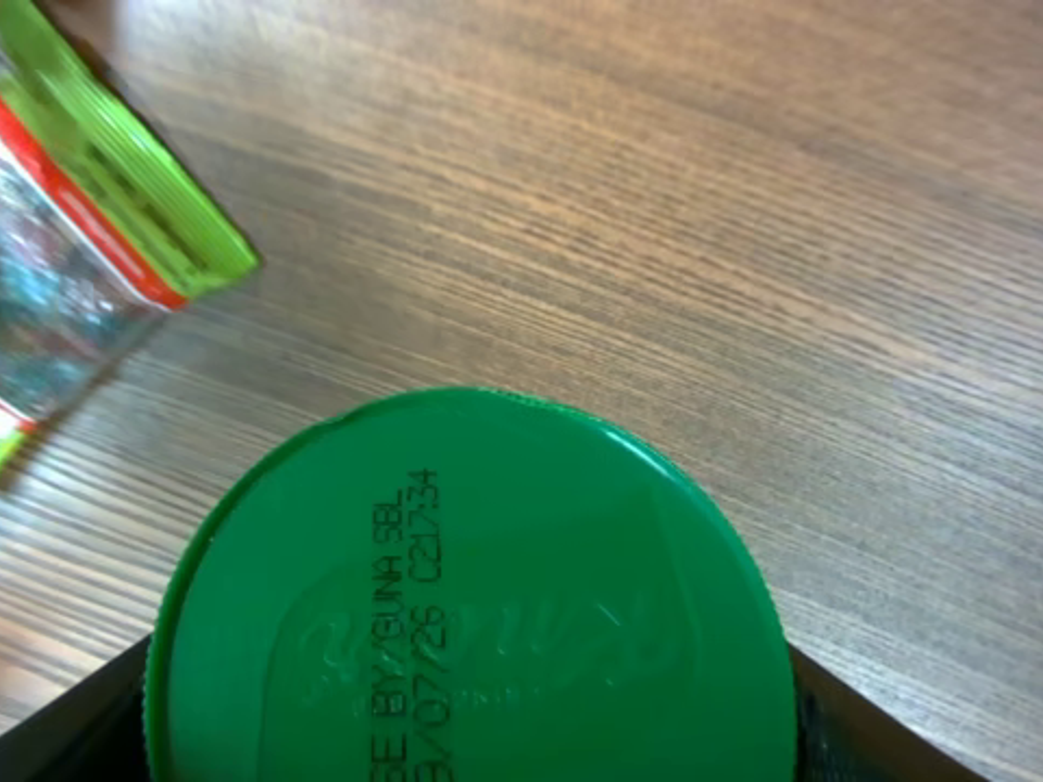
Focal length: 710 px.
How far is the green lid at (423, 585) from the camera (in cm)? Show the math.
Actual size ≈ 6.0 cm
Edges: (170, 585), (763, 585)
Apparent size = 763 - 170 = 593 px
Depth = focal length · actual size / apparent size = 710 · 6.0 / 593 = 7.2 cm
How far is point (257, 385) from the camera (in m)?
0.247
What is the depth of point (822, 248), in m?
0.213
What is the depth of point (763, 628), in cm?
7.0
